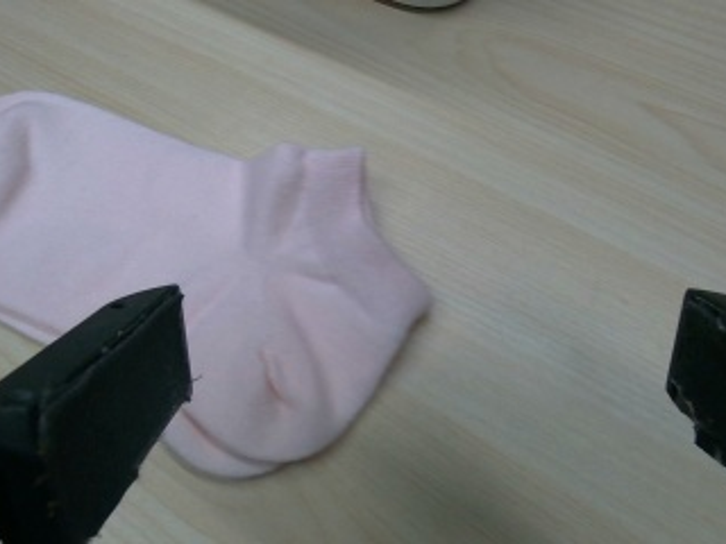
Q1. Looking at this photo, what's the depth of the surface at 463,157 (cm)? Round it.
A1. 19 cm

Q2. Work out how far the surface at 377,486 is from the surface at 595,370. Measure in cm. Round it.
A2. 7 cm

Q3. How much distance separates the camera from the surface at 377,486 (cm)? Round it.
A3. 14 cm

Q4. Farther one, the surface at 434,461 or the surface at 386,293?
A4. the surface at 386,293

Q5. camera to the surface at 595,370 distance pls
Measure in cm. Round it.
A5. 15 cm

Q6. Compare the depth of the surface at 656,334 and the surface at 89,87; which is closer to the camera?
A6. the surface at 656,334

